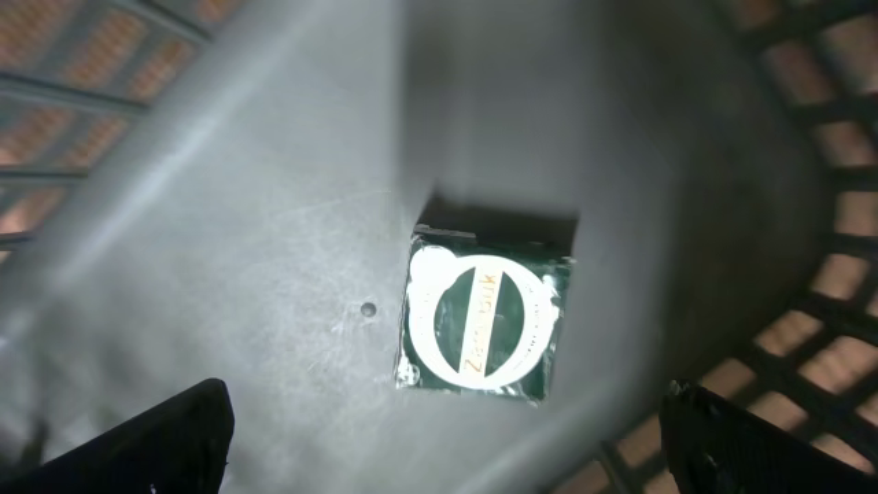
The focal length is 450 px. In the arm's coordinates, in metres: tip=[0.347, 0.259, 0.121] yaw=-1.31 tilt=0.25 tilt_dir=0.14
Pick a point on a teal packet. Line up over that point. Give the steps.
Teal packet: at (486, 288)
Spot straight below the gripper: (433, 295)
Offset right in the image: about 0.019 m
Offset up in the image: about 0.003 m
Image right, in the arm's axes = (cos(yaw), sin(yaw)) = (cos(-1.31), sin(-1.31)) = (0.258, -0.966)
Image up, in the arm's axes = (-sin(yaw), cos(yaw)) = (0.966, 0.258)
Move = offset right * image right + offset up * image up = 0.019 * (0.258, -0.966) + 0.003 * (0.966, 0.258) = (0.008, -0.018) m
Target = tip + move = (0.347, 0.259) + (0.008, -0.018) = (0.355, 0.241) m
Distance to move = sqrt(0.008^2 + (-0.018)^2) = 0.01970 m
Lined up to begin with (within 0.02 m)? 0.01970 < 0.02, so yes
